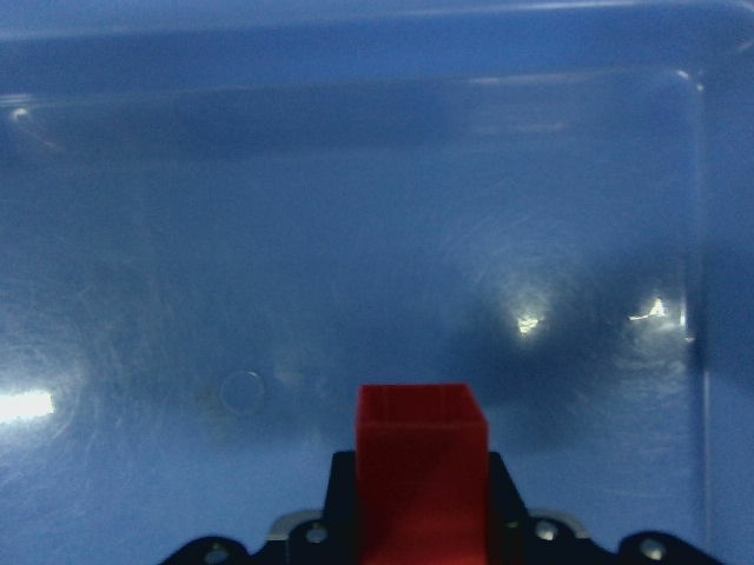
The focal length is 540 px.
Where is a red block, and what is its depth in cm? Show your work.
Location: (422, 459)
Endpoints: (357, 474), (488, 474)
Size in pixels = 488 - 357 = 131 px
Actual size ≈ 3.2 cm
Depth = focal length × actual size / size in pixels = 540 × 3.2 / 131 = 13.2 cm
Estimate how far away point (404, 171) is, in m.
0.18
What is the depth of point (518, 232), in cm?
18.7
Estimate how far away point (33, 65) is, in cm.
17.3
